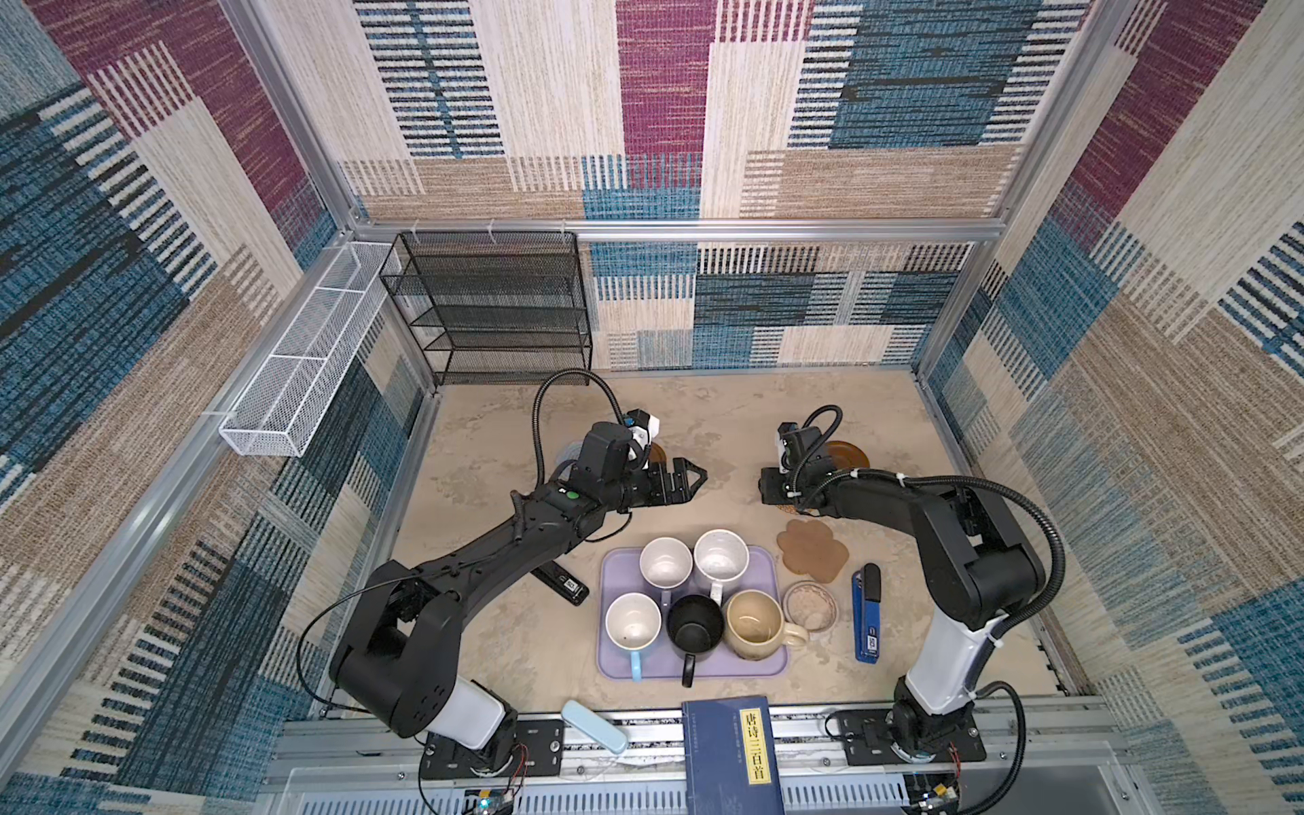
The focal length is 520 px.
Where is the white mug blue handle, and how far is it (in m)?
(633, 621), 0.849 m
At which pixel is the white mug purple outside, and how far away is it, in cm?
(666, 564), 90.0 cm
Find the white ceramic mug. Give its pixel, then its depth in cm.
(722, 557), 91.1 cm
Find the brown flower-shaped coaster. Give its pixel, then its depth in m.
(809, 548), 0.934 m
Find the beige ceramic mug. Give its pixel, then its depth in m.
(755, 628), 0.845 m
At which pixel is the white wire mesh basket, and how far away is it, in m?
(345, 286), 0.899 m
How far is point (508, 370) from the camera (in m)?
1.238
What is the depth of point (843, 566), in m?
0.930
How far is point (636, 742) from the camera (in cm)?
76.8
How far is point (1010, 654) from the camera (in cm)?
83.5
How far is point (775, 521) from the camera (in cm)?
98.4
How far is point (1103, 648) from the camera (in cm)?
78.1
